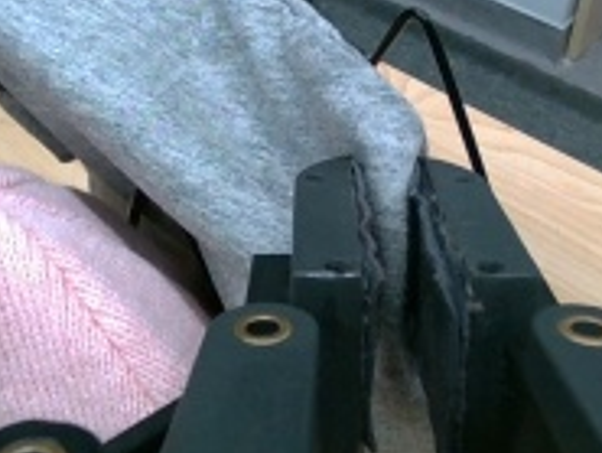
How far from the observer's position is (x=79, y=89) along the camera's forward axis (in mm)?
128

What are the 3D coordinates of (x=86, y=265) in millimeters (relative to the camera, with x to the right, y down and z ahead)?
(-36, 6, 123)

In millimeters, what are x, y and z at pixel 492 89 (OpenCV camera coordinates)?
(385, -274, 1384)

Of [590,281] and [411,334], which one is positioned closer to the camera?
[411,334]

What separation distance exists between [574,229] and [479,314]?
0.321 meters

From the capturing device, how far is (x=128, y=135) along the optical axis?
118mm

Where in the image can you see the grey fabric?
(174, 76)

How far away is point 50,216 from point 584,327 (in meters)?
0.096

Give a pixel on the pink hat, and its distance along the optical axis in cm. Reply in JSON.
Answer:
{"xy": [8, 285], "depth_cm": 11.6}

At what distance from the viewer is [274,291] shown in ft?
0.282

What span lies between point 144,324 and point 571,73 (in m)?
1.451

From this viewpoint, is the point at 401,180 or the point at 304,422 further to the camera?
the point at 401,180

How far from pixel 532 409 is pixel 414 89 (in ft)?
1.330

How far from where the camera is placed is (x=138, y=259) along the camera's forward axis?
0.122 m

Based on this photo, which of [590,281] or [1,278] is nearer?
[1,278]

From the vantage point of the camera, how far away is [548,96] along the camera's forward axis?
1.361 meters

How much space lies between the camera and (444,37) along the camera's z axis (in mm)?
1506

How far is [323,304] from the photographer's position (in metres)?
0.079

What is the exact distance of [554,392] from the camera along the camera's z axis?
6.4cm
